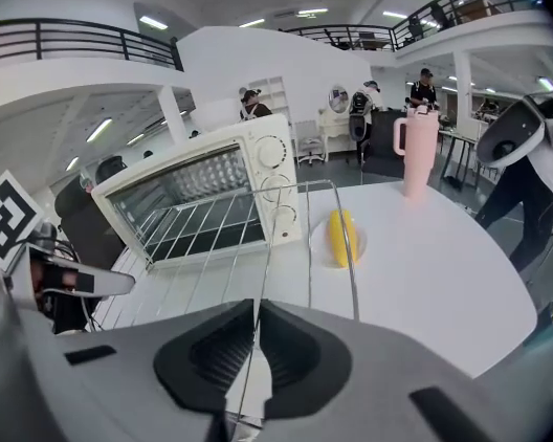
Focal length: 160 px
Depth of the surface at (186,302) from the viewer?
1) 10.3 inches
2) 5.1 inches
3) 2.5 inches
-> 1
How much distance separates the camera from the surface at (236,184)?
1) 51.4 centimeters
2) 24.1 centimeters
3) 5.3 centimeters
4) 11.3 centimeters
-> 1
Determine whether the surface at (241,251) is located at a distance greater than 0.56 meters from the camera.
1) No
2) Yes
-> 1
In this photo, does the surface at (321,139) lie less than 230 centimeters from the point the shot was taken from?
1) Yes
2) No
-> 2
